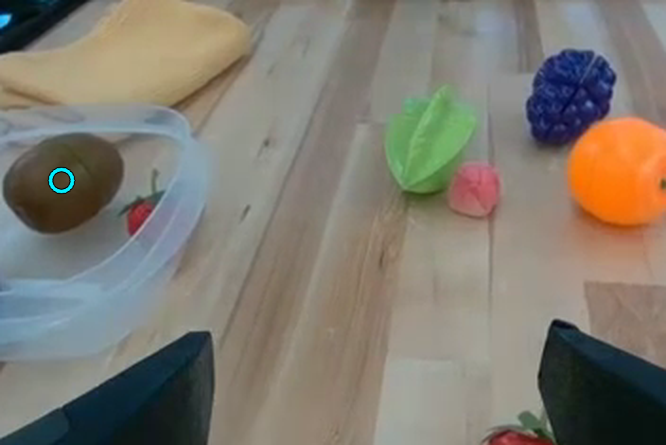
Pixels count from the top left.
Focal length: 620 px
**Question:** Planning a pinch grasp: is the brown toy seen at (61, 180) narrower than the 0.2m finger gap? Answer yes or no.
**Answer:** yes

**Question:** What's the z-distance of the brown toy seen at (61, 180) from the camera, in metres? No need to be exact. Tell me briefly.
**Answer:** Somewhere near 0.32m.

